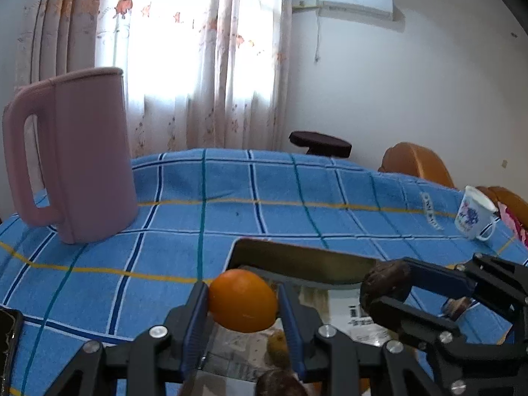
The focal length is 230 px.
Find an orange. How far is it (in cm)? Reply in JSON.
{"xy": [242, 302], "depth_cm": 11.2}
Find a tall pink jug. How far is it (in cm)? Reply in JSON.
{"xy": [79, 107], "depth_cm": 17.5}
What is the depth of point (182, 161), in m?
0.364
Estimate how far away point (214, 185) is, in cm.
35.5
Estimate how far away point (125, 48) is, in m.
0.614
